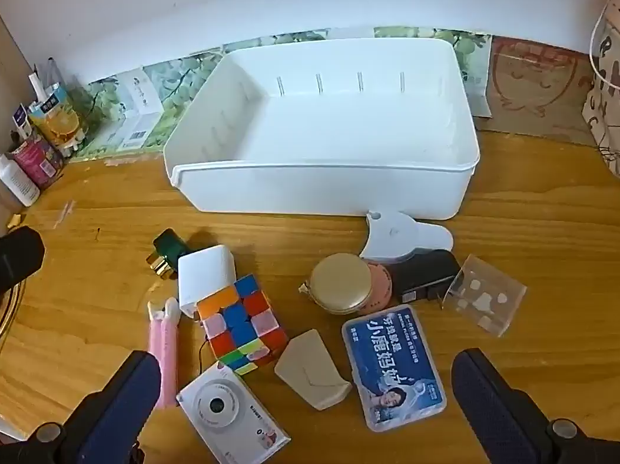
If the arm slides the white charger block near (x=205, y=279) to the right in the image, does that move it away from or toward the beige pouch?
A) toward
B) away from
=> A)
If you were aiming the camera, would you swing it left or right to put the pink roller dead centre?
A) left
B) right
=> A)
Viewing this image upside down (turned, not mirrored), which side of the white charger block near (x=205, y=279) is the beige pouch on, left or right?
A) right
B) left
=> B)
